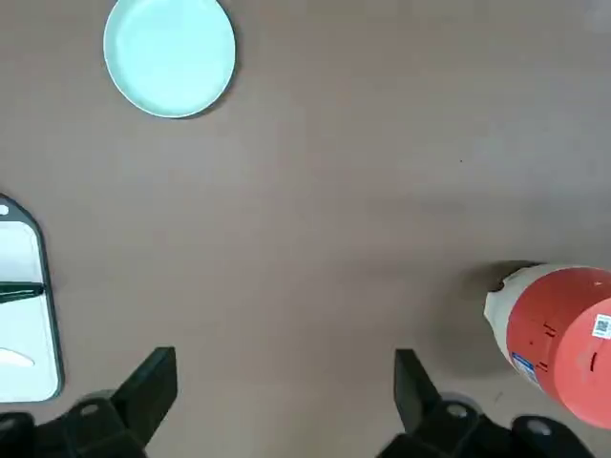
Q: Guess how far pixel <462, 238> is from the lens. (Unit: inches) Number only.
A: 22.8
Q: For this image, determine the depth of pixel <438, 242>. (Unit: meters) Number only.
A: 0.581
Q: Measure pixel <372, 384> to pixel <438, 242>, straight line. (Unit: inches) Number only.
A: 10.2
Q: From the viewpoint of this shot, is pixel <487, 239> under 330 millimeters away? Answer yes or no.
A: no
